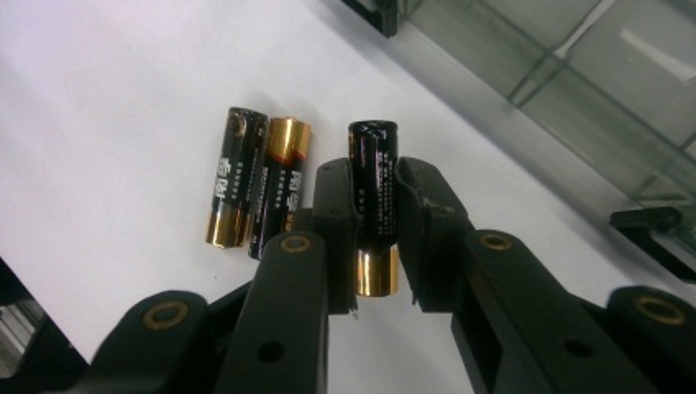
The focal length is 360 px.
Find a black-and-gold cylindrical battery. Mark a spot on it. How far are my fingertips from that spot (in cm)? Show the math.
Where the fingertips would meet: pixel (375, 217), depth ≈ 11.2 cm
Black-and-gold cylindrical battery: pixel (247, 122), depth ≈ 12.3 cm
Ahead = object depth - fingertip depth = 12.3 - 11.2 = 1.1 cm
Right of the fingertips ≈ -4.4 cm
Down from the fingertips ≈ -3.2 cm
Straight-line distance = sqrt(ahead^2 + right^2 + down^2) = sqrt(1.1^2 + (-4.4)^2 + (-3.2)^2) = 5.6 cm
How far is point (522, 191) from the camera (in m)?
0.118
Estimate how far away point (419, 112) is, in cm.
12.5
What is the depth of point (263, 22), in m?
0.134
